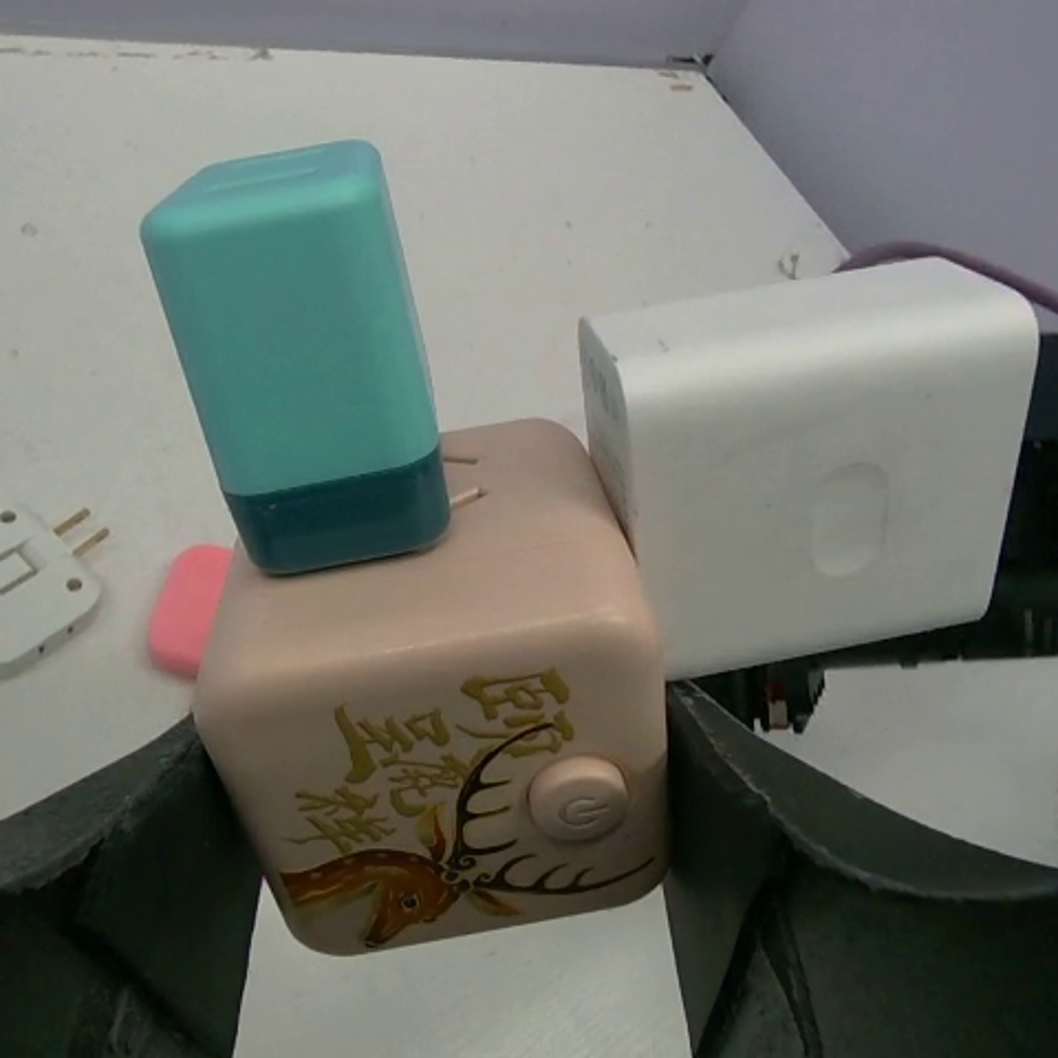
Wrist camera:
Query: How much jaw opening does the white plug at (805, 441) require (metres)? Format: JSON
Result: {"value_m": 0.055}
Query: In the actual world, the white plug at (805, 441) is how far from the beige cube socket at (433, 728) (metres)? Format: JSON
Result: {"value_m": 0.059}
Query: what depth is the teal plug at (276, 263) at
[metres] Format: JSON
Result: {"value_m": 0.089}
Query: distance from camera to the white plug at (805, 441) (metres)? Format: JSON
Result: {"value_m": 0.109}
